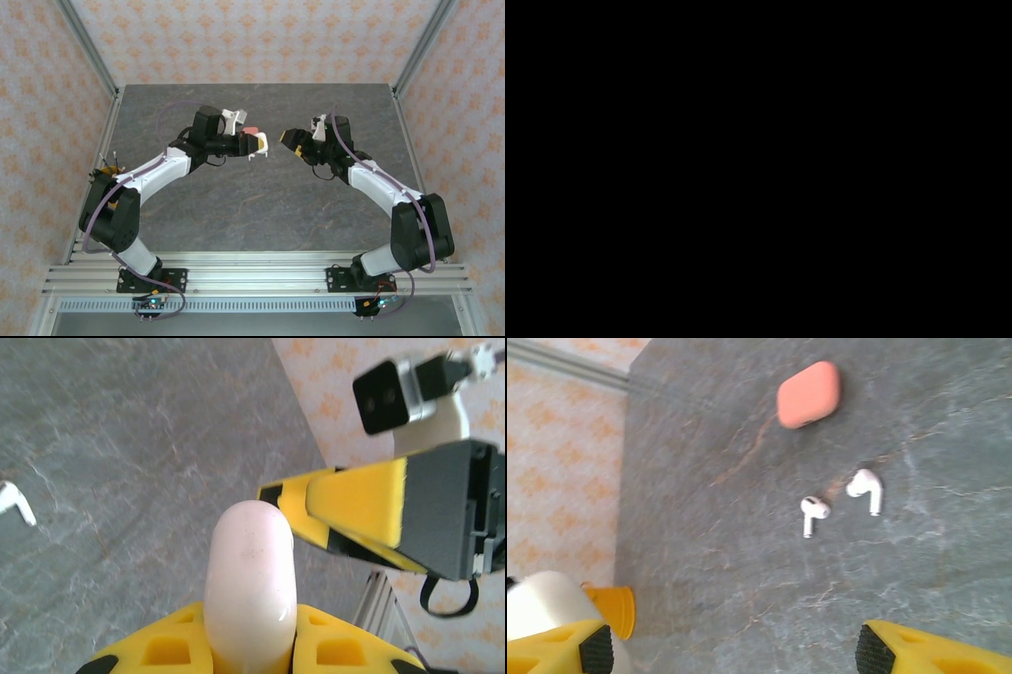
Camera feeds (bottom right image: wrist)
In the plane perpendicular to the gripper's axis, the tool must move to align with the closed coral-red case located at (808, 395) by 0.059 m right and 0.033 m up.
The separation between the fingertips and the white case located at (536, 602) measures 0.077 m.
